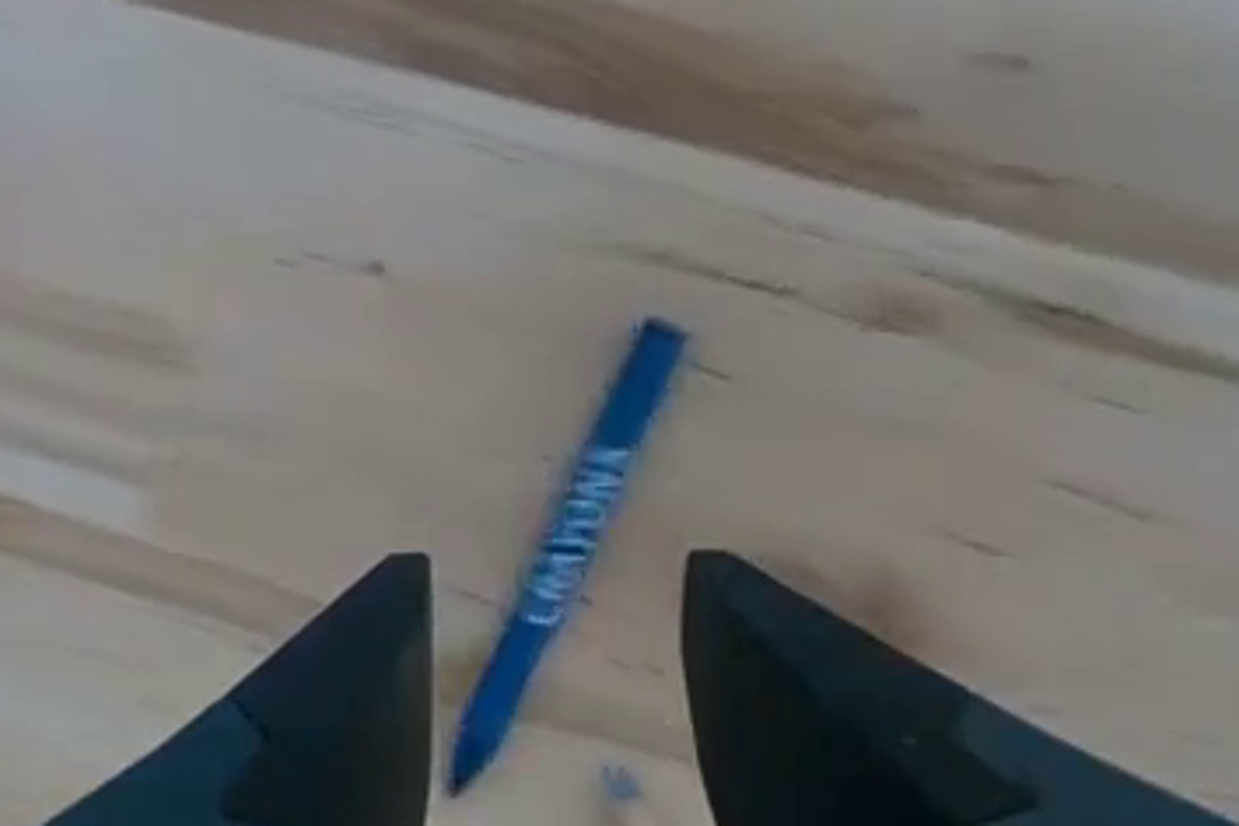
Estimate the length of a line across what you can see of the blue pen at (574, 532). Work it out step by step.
True size ~ 8.5 cm
Endpoints: (463, 785), (666, 324)
Size in pixels = sqrt((666 - 463)**2 + (785 - 324)**2) = 504 px
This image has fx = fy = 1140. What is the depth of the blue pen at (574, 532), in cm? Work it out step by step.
Distance from the camera = focal length * true size / size in pixels = 1140 * 8.5 / 504 = 19.2 cm
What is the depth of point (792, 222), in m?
0.169
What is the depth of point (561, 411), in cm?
18.1
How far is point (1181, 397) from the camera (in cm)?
16.3
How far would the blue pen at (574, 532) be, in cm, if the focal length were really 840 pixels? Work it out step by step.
Distance from the camera = focal length * true size / size in pixels = 840 * 8.5 / 504 = 14.2 cm
